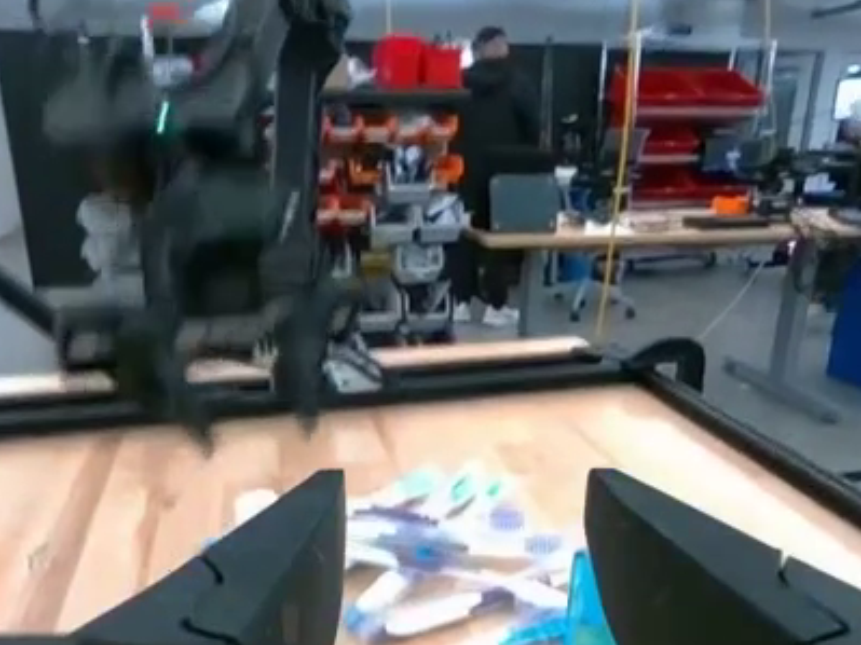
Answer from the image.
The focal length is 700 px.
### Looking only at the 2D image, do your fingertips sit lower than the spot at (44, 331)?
yes

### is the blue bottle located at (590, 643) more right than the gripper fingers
yes

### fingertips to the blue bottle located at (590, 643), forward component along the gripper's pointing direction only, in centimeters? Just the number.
19.1

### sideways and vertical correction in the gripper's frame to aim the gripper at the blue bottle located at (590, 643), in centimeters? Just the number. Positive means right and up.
8.8, -20.0

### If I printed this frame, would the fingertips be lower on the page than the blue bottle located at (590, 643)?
no

